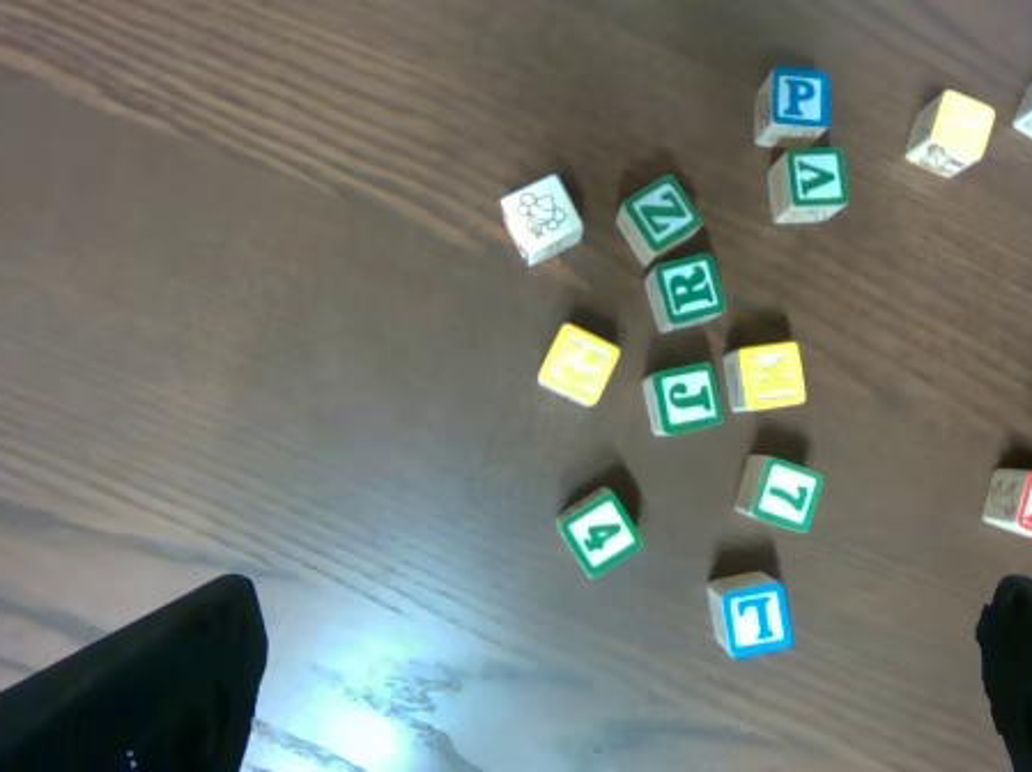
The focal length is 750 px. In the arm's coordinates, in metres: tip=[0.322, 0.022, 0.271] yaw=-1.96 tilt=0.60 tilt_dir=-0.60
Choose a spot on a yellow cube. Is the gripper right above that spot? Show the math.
Yellow cube: pixel (582, 357)
Spot straight below the gripper: (535, 497)
Error right in the picture: about 0.019 m
Error up in the picture: about 0.066 m
Picture right, in the arm's axes = (cos(yaw), sin(yaw)) = (cos(-1.96), sin(-1.96)) = (-0.379, -0.925)
Picture up, in the arm's axes = (-sin(yaw), cos(yaw)) = (0.925, -0.379)
Move = error right * picture right + error up * picture up = 0.019 * (-0.379, -0.925) + 0.066 * (0.925, -0.379) = (0.054, -0.043) m
New position = tip + move = (0.322, 0.022) + (0.054, -0.043) = (0.376, -0.021) m
Distance to move = sqrt(0.054^2 + (-0.043)^2) = 0.069 m
Lined up (within 0.02 m)? 0.069 >= 0.02, so no
